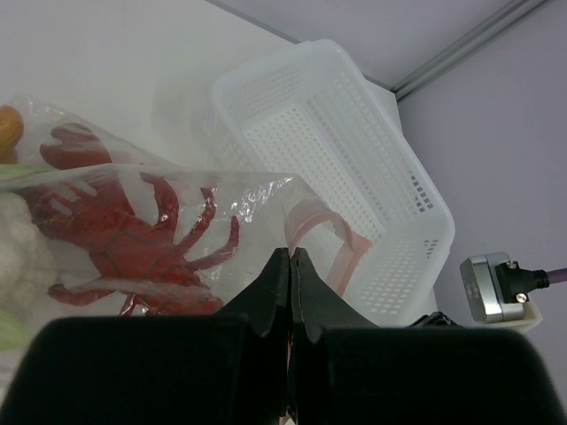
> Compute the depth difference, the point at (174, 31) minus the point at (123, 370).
Approximately 0.438 metres
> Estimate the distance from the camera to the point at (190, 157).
Approximately 0.424 metres
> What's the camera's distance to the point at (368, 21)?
Approximately 0.609 metres
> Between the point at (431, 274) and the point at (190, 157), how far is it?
Approximately 0.343 metres
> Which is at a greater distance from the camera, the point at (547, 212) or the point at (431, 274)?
The point at (547, 212)
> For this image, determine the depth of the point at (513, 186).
Approximately 0.573 metres
